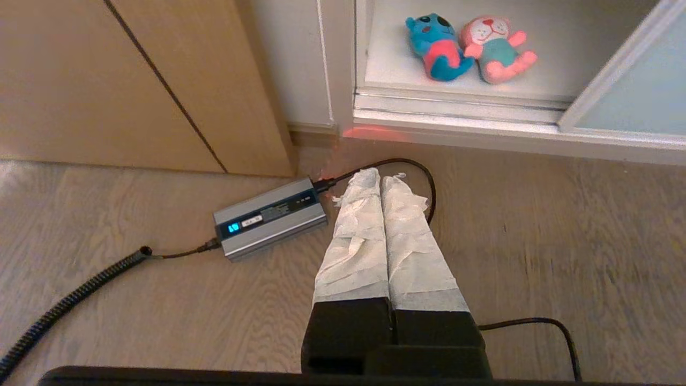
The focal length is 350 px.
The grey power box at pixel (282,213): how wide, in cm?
Something like 10.6 cm.

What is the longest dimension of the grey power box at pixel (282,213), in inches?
That's around 8.5 in.

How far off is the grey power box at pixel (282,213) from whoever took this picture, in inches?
Around 28.7 in.

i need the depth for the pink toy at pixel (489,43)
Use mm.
It's about 778 mm away.

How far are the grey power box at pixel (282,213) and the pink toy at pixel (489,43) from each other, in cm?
Roughly 59.3 cm.

